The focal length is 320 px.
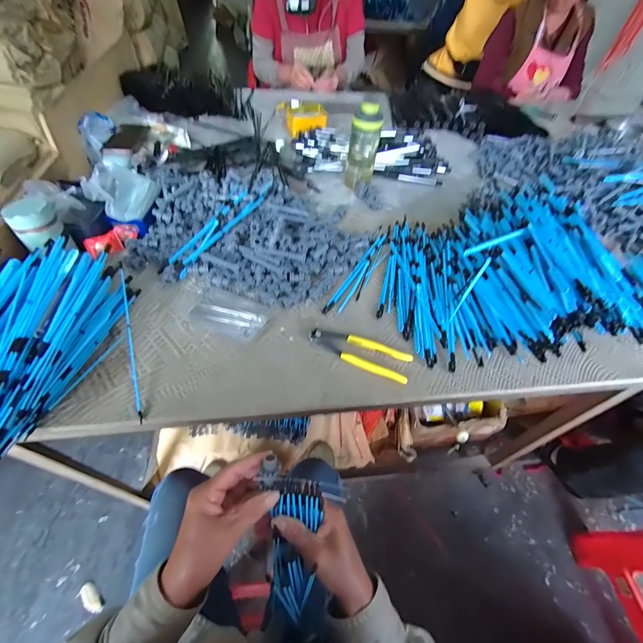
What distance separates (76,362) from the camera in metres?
0.450

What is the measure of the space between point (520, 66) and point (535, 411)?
1.392 m

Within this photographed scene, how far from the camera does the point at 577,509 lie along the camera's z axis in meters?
1.073

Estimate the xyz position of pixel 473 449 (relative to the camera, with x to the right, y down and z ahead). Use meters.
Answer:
(0.553, 0.464, 1.170)

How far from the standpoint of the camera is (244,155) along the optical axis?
0.845 metres

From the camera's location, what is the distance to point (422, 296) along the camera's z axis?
0.574 meters

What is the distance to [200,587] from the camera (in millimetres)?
289

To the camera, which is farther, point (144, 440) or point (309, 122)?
point (144, 440)

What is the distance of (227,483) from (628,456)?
99.6cm

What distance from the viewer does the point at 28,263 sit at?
468 mm

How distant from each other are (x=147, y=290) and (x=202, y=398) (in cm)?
24.1

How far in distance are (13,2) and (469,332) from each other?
2489 mm

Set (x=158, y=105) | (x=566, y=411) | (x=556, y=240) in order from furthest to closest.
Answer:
(x=158, y=105)
(x=566, y=411)
(x=556, y=240)

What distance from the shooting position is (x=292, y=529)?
337mm

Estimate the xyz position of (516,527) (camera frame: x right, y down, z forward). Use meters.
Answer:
(0.620, 0.654, 1.024)

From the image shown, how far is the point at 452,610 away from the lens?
909 mm

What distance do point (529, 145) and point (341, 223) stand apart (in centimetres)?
68.6

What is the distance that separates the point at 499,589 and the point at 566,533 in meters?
0.321

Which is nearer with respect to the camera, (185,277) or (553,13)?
(185,277)

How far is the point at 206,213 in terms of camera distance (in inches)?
26.82

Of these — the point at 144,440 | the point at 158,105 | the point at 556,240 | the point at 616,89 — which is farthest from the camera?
the point at 616,89

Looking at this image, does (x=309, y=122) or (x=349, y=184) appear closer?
(x=349, y=184)

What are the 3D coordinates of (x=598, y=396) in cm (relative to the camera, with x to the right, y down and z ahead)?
(58.8, 15.9, 68.4)
